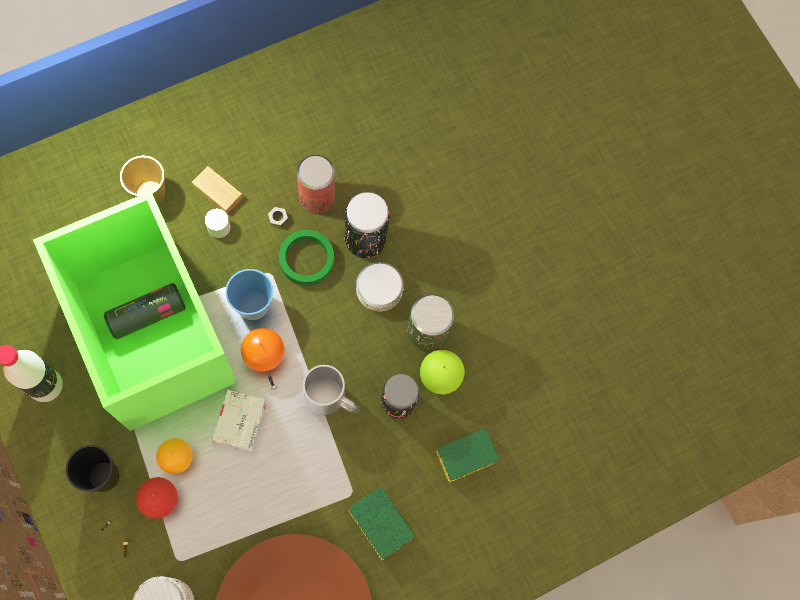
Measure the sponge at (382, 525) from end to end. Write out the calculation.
True size ≈ 10.1 cm
Opposite edges: (364, 498), (398, 548)
Size in the image = √((398 − 364)² + (548 − 498)²) = 60 px
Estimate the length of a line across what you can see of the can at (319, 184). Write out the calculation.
True size ≈ 6.3 cm
Opposite edges: (298, 184), (334, 184)
Size in the image = 334 − 298 = 36 px
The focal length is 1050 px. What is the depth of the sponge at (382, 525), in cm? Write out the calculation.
Depth = focal length × true size ÷ size in the image = 1050 × 10.1 ÷ 60 = 176.8 cm
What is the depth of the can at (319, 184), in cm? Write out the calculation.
Depth = focal length × true size ÷ size in the image = 1050 × 6.3 ÷ 36 = 183.8 cm
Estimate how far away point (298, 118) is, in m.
2.002
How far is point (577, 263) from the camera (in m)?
1.953
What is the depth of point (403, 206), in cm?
196.4
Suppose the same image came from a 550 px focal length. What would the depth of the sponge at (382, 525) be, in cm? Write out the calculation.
Depth = focal length × true size ÷ size in the image = 550 × 10.1 ÷ 60 = 92.6 cm
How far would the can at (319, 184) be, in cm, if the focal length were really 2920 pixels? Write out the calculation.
Depth = focal length × true size ÷ size in the image = 2920 × 6.3 ÷ 36 = 511.0 cm
